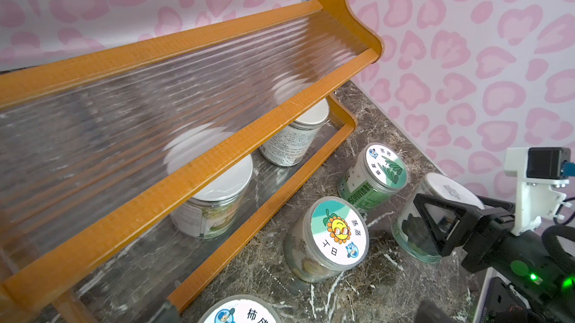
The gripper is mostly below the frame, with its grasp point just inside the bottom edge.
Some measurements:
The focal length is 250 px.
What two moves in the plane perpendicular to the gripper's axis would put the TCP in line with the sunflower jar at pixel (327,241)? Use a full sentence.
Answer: The alignment correction needed for the sunflower jar at pixel (327,241) in the end effector's frame is 0.038 meters right and 0.104 meters down.
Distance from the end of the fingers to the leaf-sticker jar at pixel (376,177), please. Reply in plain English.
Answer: Distance from the fingertips to the leaf-sticker jar at pixel (376,177): 0.300 meters.
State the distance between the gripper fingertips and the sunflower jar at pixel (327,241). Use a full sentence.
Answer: Measured from the fingertips, the sunflower jar at pixel (327,241) is 0.191 meters away.
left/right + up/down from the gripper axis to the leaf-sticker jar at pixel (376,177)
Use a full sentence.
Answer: In the gripper frame, pointing the fingers straight at the leaf-sticker jar at pixel (376,177) calls for a shift of 0.123 meters right and 0.083 meters down.
